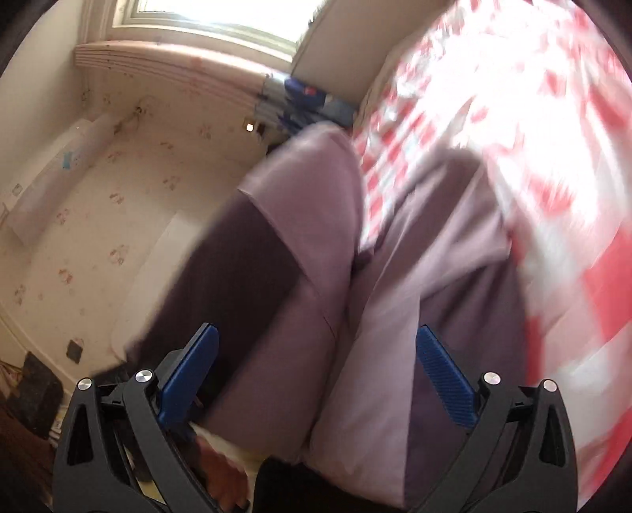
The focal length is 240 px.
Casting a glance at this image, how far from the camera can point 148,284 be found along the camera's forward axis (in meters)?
1.00

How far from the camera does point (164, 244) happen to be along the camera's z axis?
3.595 feet

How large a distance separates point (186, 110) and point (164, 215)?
700 mm

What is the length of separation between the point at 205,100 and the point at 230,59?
1.356 feet

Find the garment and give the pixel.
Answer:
(395, 296)

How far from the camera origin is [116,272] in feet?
3.11

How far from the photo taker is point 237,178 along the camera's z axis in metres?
1.38

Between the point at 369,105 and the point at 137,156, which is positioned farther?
the point at 137,156

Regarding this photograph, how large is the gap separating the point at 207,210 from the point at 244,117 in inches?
22.97

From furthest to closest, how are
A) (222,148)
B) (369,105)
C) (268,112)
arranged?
(222,148) > (268,112) > (369,105)

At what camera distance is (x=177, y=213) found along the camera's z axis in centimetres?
117.8

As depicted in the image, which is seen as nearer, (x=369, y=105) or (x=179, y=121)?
(x=369, y=105)

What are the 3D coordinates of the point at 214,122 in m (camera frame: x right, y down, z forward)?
(-0.601, -0.842, 1.252)

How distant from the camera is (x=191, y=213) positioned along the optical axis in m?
1.21

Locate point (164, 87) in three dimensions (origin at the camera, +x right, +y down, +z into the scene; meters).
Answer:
(-0.912, -1.060, 1.019)

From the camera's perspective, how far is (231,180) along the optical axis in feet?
4.45

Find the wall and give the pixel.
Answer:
(99, 197)

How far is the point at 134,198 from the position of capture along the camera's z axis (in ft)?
3.62

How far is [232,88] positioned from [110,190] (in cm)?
94.4
